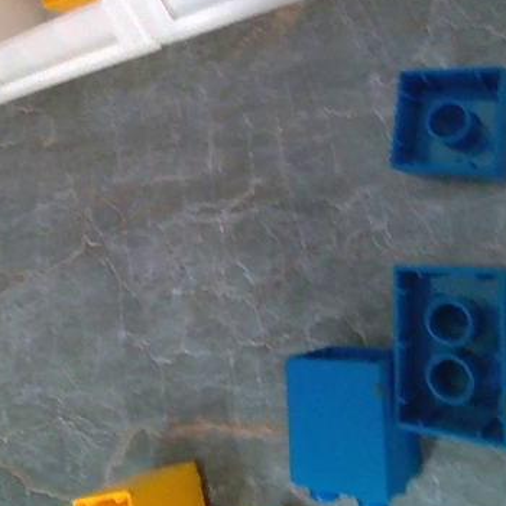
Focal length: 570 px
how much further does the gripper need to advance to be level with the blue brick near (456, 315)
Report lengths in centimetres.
To be level with the blue brick near (456, 315), the gripper must still advance 6.5 centimetres.
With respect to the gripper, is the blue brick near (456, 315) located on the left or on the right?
To bring the tool in line with the blue brick near (456, 315), nudge it right.
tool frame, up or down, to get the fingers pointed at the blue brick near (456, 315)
In the gripper's own frame, the vertical direction toward the blue brick near (456, 315) is down.
